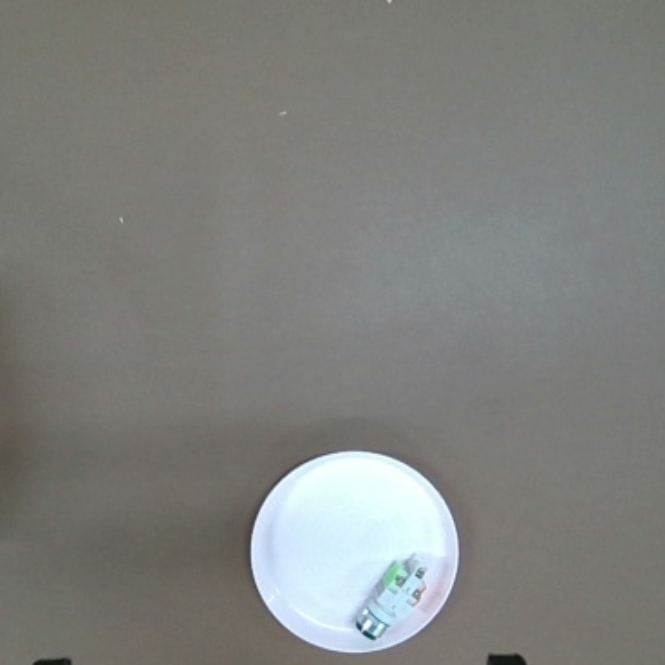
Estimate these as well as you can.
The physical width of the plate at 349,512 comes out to 18.3 cm.
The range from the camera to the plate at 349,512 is 62.3 cm.
